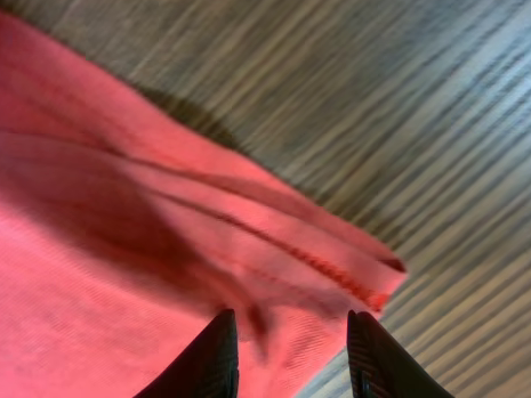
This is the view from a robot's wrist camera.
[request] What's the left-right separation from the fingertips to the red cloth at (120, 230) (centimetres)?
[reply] 4.7 cm to the left
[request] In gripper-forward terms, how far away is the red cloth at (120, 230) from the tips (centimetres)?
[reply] Approximately 1.2 cm
